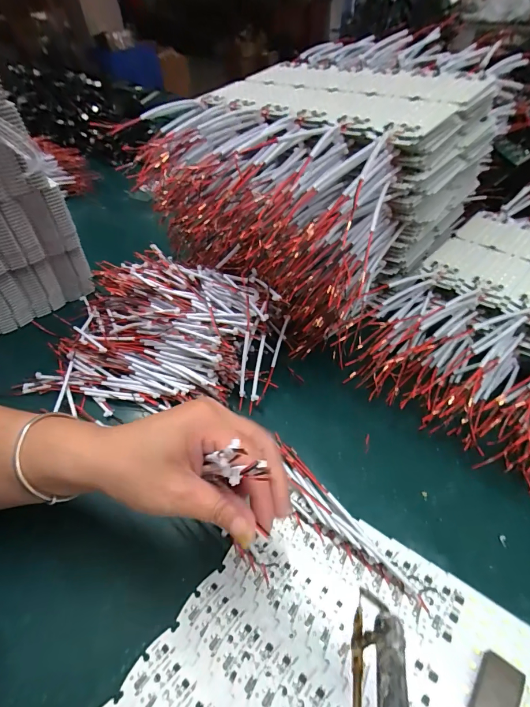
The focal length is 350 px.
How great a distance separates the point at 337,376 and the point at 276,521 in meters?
0.183

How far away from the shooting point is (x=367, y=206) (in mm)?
339

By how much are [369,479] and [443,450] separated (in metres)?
0.083

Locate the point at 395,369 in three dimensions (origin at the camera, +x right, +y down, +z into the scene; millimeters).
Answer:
(153, 19, 407)

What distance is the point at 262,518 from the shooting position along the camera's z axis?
20.8cm

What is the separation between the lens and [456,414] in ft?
1.194

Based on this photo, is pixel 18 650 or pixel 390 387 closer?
pixel 18 650

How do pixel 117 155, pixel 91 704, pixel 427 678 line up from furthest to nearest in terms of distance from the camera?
pixel 117 155, pixel 91 704, pixel 427 678

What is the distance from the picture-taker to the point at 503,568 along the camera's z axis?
0.280m

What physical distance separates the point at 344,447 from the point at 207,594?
18.2cm

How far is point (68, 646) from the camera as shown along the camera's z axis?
26.5 centimetres

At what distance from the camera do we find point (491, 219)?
482 millimetres

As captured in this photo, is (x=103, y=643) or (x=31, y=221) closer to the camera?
(x=103, y=643)

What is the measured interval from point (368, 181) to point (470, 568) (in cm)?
34.0

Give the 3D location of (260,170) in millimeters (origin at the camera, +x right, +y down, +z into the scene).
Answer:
(-5, -201, 380)

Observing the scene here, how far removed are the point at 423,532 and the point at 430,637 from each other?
0.083m

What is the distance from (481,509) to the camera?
0.313 meters

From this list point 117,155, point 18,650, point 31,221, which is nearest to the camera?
point 18,650

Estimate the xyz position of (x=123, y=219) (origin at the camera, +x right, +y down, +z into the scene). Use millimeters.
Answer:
(-305, -289, 746)

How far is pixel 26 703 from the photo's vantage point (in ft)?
0.796

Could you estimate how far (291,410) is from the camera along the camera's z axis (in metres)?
0.398

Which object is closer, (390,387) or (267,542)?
(267,542)

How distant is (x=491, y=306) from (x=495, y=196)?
0.915 ft
